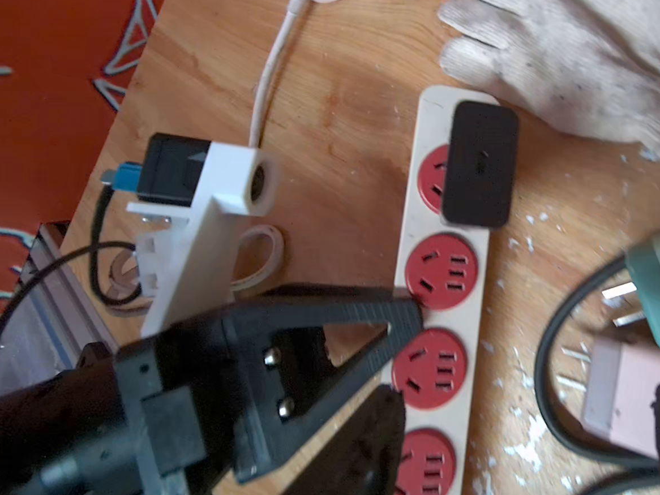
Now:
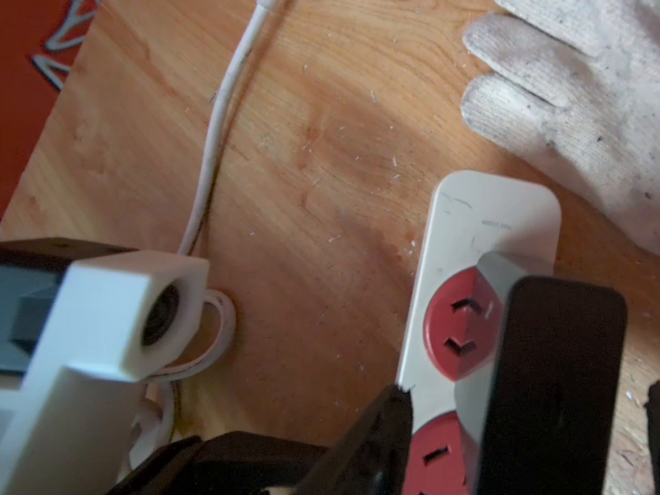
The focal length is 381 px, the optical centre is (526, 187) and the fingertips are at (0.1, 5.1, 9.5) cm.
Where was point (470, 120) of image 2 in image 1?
[446, 68]
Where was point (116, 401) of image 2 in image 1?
[232, 233]
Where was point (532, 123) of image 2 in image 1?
[487, 65]
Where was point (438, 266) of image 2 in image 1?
[424, 144]
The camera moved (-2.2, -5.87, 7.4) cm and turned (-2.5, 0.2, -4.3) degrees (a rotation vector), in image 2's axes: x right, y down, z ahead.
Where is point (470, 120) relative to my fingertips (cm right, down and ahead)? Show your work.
Match in image 1: (446, 68)
Lens distortion: small, but non-square pixels can throw off triangulation
Estimated depth ≈ 17.3 cm
Right of the camera = (x − centre x) × depth / focal length = (470 − 526) × 17.3 / 381 = -2.5 cm
Down from the camera = (y − centre y) × depth / focal length = (120 − 187) × 17.3 / 381 = -3.0 cm
Offset = (right, down, depth) − fingertips = (-2.5, -3.0, 17.3) − (0.1, 5.1, 9.5) = (-2.6, -8.1, 7.8) cm
Between the fingers? no
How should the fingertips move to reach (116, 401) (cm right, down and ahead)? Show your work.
Match in image 1: (232, 233)
Lens distortion: small
Without the rotation = (232, 233) rotated by (2.5, -0.2, 4.3) degrees = (229, 194)
Shift in y = 194 − 401 = -207 px
Pixels from centre = 194 − 187 = 7 px
Depth = (focal length × move down − pixels from centre × move ahead) / shift = (381 × (-5.87) − 7 × 7.4) / (-207) = (-2236.47 − 51.8) / (-207) = -2288.27 / (-207) = 11.1 cm
Right of the camera ≈ -12.0 cm
Down from the camera ≈ 5.9 cm
Offset = (right, down, depth) − fingertips = (-12.0, 5.9, 11.1) − (0.1, 5.1, 9.5) = (-12.1, 0.8, 1.6) cm
Between the fingers? no
